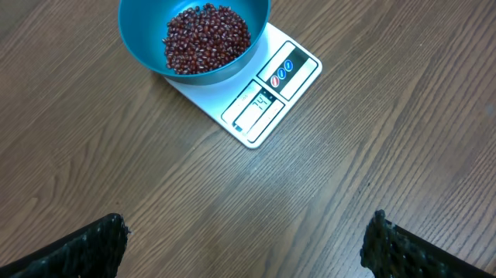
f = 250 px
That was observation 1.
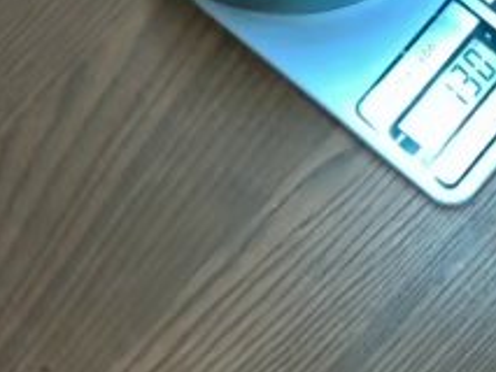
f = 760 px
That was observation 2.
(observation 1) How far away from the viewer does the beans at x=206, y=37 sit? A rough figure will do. 32 centimeters
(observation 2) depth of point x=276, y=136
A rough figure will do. 36 centimeters
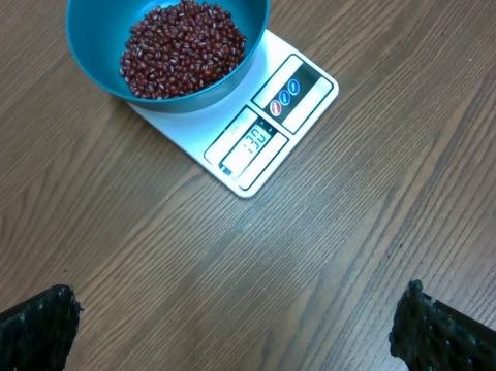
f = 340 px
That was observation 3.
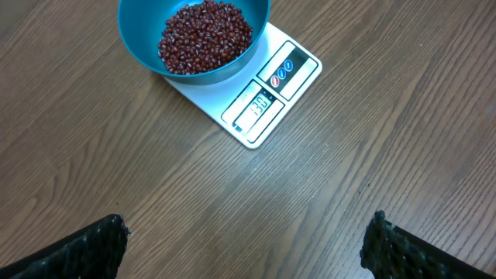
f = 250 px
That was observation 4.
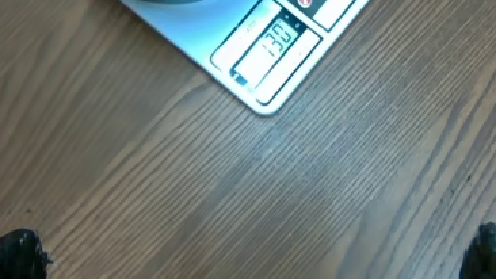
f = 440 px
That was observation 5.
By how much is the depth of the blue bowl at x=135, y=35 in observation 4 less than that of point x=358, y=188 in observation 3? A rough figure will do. 4 centimeters
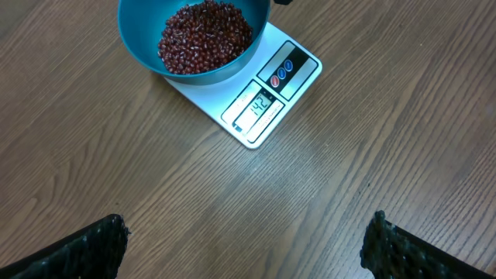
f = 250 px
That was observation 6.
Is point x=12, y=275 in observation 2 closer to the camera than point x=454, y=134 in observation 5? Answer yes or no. no
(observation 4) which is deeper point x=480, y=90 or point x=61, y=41 point x=61, y=41
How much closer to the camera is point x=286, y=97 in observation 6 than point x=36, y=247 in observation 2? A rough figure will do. 5 centimeters
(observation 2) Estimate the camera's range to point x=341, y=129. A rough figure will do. 35 centimeters
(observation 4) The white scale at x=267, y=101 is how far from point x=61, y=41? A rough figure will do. 35 centimeters
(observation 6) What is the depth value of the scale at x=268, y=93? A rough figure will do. 33 centimeters
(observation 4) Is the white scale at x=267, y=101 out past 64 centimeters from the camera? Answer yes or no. no
